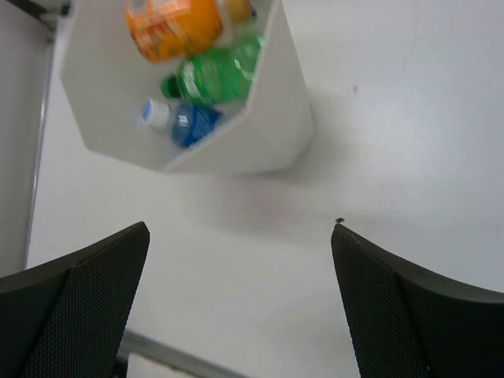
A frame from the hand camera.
In the pointing direction, the distance still to close between the jaws and the orange bottle at (168, 29) is 228 millimetres.
Lining my fingers up with the green bottle at (216, 76) takes a sideways move of 32 millimetres to the left.
The TCP must translate sideways to align with the orange bottle at (168, 29), by 76 millimetres to the left.
Relative to the end effector, the blue-capped bottle at (190, 124) falls on the left.
